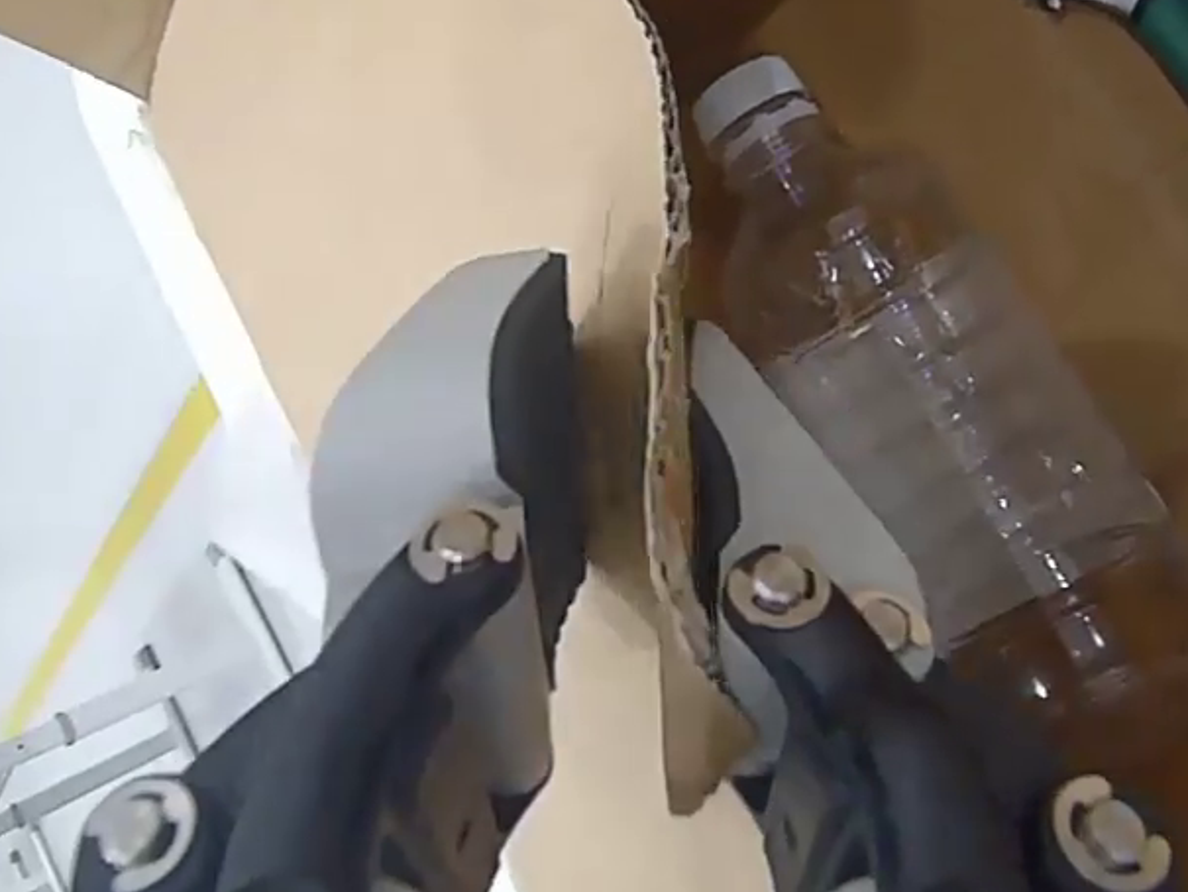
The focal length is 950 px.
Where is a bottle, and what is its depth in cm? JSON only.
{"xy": [1071, 613], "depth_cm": 20.9}
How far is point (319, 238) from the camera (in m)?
0.172
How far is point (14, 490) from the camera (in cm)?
261.0
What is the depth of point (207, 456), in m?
1.851
